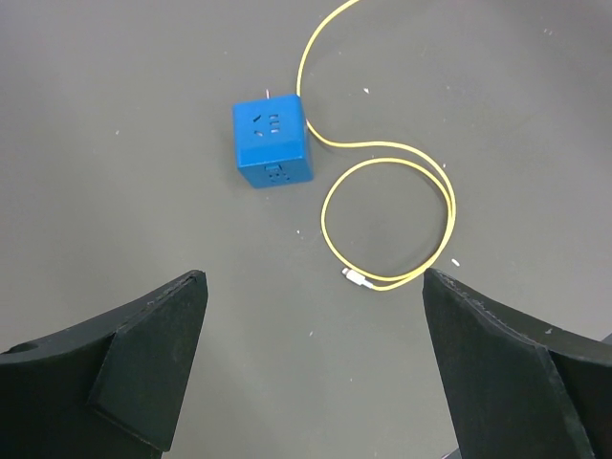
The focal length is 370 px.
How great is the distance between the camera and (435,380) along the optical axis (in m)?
0.31

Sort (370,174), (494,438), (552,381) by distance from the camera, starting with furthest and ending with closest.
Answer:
(370,174)
(494,438)
(552,381)

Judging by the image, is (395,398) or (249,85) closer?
(395,398)

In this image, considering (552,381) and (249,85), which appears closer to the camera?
(552,381)

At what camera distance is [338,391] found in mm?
319

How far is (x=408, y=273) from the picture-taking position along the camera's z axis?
32.8 cm

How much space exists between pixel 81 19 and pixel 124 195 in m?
0.23

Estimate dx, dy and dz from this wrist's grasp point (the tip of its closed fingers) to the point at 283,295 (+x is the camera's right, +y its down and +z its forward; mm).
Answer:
(-26, 40, 192)

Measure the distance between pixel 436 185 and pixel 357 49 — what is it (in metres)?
0.16

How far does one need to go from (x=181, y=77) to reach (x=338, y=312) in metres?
0.30

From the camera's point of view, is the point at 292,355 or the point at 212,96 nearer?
the point at 292,355

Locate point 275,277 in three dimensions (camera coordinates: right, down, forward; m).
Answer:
(-0.032, 0.044, 0.345)

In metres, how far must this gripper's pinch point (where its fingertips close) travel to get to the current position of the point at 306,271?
0.19

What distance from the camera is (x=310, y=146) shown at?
14.09 inches

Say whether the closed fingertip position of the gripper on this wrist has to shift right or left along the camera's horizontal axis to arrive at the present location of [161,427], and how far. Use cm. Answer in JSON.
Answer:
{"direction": "left", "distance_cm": 4.4}

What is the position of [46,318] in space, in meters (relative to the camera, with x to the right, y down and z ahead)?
(-0.262, 0.088, 0.366)

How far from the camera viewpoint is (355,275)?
1.097 ft

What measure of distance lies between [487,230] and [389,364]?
0.14 meters

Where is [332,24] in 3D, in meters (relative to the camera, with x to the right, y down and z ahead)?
(0.022, -0.215, 0.388)

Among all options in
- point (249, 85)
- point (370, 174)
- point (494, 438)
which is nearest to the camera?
point (494, 438)

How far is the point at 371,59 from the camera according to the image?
0.38m

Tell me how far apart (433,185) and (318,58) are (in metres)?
0.18

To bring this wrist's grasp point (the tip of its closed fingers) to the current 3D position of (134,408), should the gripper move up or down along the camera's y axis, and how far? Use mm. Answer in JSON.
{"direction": "down", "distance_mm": 25}

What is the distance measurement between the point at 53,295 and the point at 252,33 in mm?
339

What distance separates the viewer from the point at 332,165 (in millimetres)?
359

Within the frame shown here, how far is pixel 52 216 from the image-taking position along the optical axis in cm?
38.7

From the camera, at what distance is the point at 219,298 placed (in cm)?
34.8
